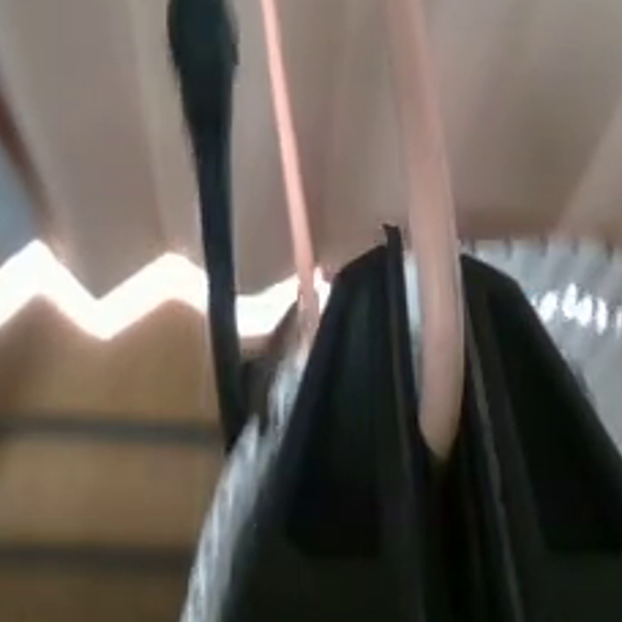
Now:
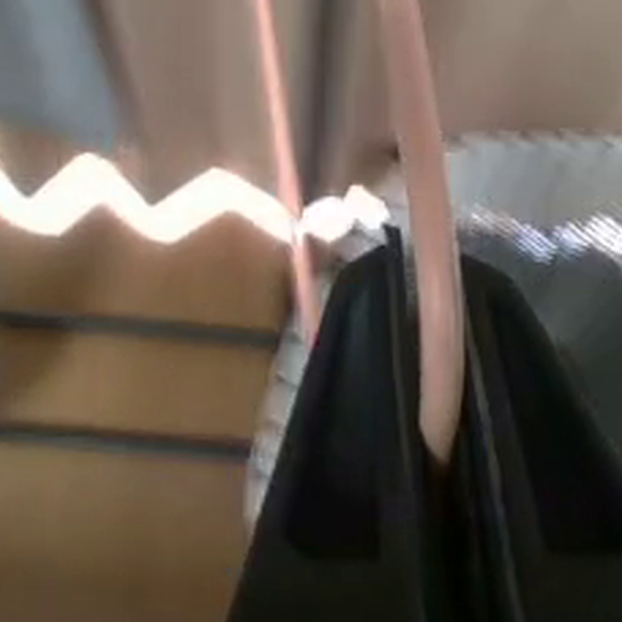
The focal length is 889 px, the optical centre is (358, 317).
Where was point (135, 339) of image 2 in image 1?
[77, 440]
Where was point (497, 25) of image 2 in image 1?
[445, 121]
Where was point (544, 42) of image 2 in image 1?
[495, 135]
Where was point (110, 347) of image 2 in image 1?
[50, 450]
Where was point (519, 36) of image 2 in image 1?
[469, 130]
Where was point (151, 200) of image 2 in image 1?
[93, 288]
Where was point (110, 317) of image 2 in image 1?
[50, 417]
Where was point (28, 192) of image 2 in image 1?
out of view
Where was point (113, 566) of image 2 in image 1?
out of view
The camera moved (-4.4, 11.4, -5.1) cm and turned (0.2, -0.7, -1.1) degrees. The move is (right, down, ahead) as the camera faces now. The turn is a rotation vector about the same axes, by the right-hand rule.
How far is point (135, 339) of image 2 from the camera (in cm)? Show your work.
In image 1: (77, 440)
Lens distortion: small
Corrected for the turn = (77, 440) rotated by (-0.2, 0.7, 1.1) degrees = (86, 437)
Parallax in y = 437 − 339 = 98 px
Pixels from centre = 437 − 317 = 120 px
Depth = (focal length × move down − pixels from centre × move ahead) ÷ parallax = (889 × 11.4 − 120 × (-5.1)) ÷ 98 = (10134.6 − (-612)) ÷ 98 = 10746.6 ÷ 98 = 109.7 cm
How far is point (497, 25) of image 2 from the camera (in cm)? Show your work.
In image 1: (445, 121)
Lens distortion: small
Corrected for the turn = (445, 121) rotated by (-0.2, 0.7, 1.1) degrees = (460, 126)
Parallax in y = 126 − 25 = 101 px
Pixels from centre = 126 − 317 = -191 px
Depth = (focal length × move down − pixels from centre × move ahead) ÷ parallax = (889 × 11.4 − (-191) × (-5.1)) ÷ 101 = (10134.6 − 974.1) ÷ 101 = 9160.5 ÷ 101 = 90.7 cm
